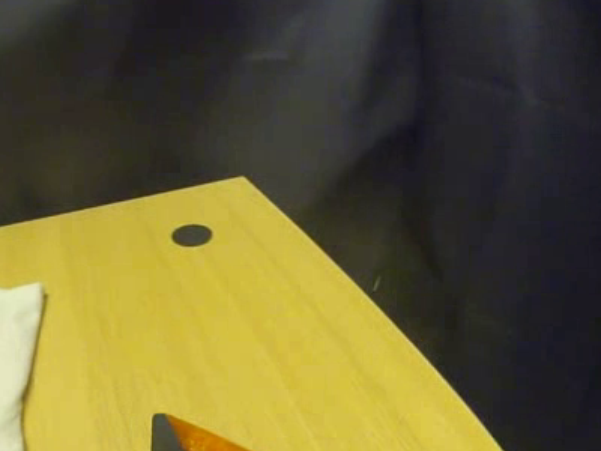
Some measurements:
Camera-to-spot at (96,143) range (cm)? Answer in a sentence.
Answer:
Its depth is about 66.8 centimetres.
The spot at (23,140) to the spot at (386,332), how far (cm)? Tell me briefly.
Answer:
~56.7 centimetres
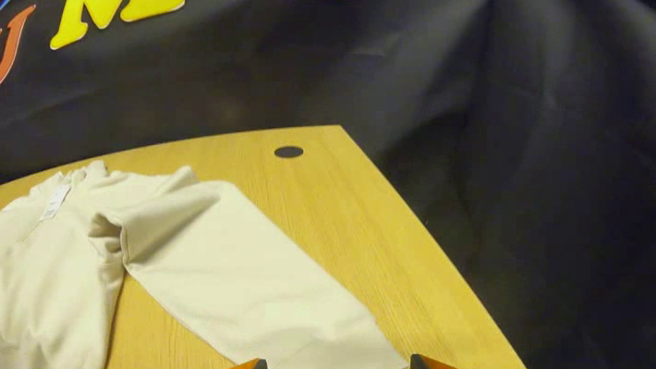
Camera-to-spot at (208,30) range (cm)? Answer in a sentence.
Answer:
Its depth is about 51.7 centimetres.
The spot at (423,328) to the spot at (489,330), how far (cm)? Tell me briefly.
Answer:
~7.0 centimetres
